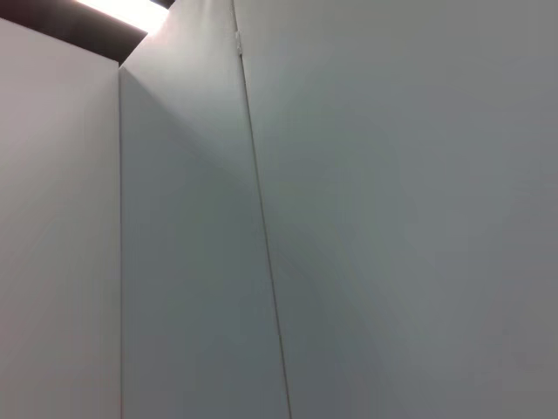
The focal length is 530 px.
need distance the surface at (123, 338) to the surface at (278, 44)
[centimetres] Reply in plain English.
The surface at (123, 338) and the surface at (278, 44) are 53.9 cm apart.
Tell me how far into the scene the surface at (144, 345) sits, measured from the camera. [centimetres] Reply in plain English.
From the lens, the surface at (144, 345) is about 83.7 cm away.
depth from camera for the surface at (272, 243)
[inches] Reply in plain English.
Looking through the camera, the surface at (272, 243) is about 25.8 in away.
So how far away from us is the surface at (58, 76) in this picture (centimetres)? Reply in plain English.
The surface at (58, 76) sits 101.0 cm from the camera.
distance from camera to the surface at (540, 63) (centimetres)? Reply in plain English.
The range from the camera to the surface at (540, 63) is 44.6 cm.
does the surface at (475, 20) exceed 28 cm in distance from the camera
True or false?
True
